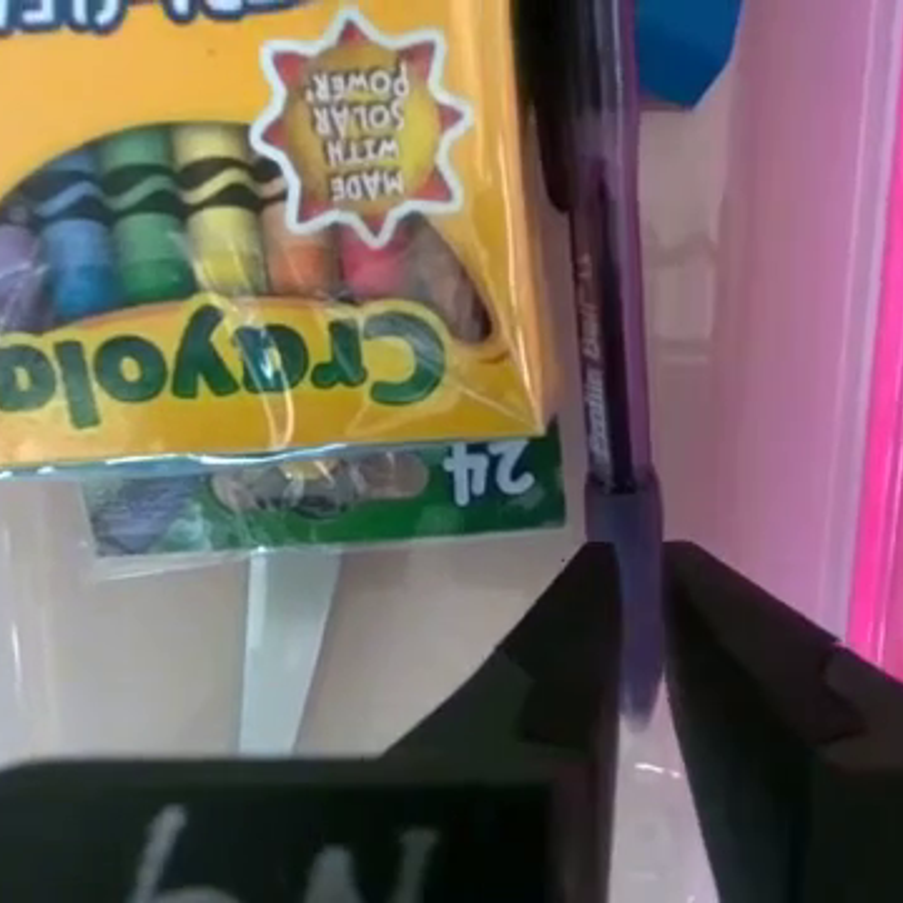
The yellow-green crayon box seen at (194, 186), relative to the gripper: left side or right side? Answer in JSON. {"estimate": "left"}
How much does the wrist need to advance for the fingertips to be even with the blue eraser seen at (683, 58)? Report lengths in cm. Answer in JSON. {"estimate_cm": 2.7}
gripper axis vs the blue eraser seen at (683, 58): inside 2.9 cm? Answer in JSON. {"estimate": false}
